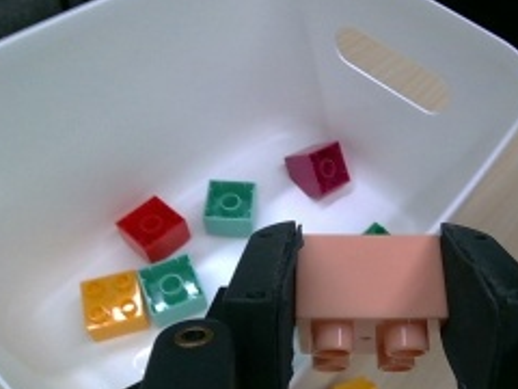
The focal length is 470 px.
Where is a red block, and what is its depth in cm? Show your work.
Position in the image: (154, 227)
Opposite edges: (133, 246), (176, 213)
Apparent span = √((176 − 133)² + (246 − 213)²) = 54 px
Real span ≈ 3.3 cm
Depth = focal length × real span ÷ apparent span = 470 × 3.3 ÷ 54 = 28.7 cm
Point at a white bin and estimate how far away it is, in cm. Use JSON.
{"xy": [160, 94], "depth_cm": 27.2}
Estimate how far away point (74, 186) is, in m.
0.259
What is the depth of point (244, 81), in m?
0.315
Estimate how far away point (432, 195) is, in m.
0.317
